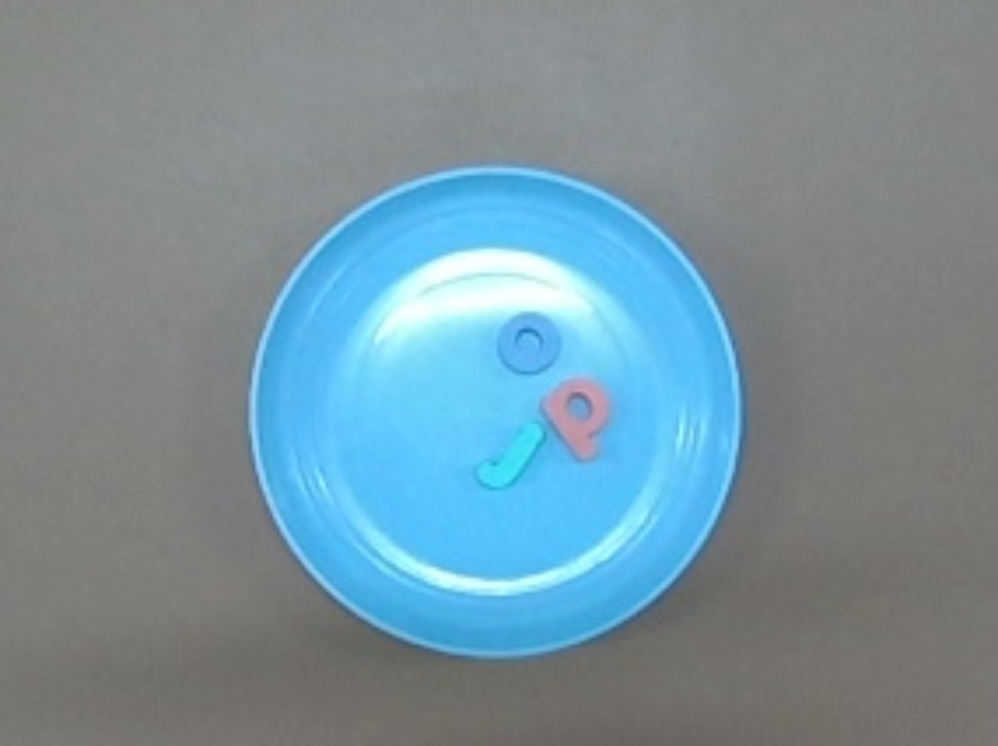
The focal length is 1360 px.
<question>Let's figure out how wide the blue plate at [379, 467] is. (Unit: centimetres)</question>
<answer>~20.0 centimetres.</answer>
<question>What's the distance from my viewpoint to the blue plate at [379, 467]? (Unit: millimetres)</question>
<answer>~566 millimetres.</answer>
